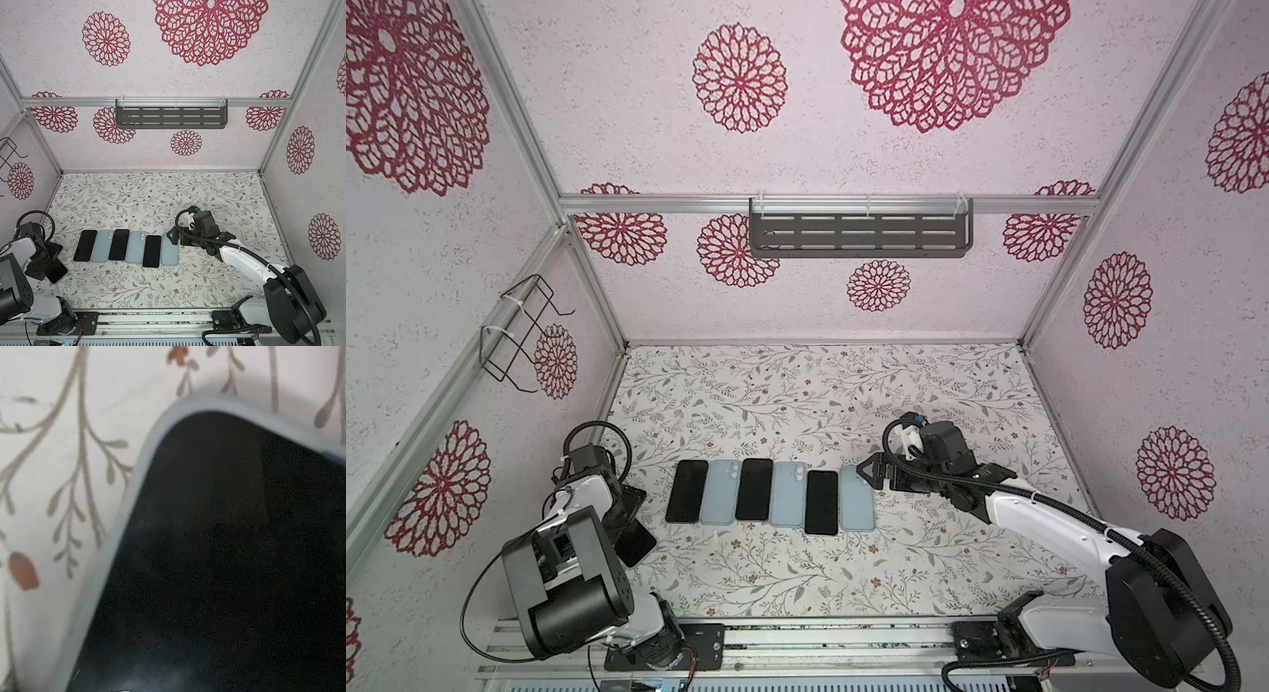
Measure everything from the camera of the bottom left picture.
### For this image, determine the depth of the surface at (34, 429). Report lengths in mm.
86

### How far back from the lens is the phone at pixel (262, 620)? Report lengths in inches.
3.3

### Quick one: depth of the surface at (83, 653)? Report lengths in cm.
8.8

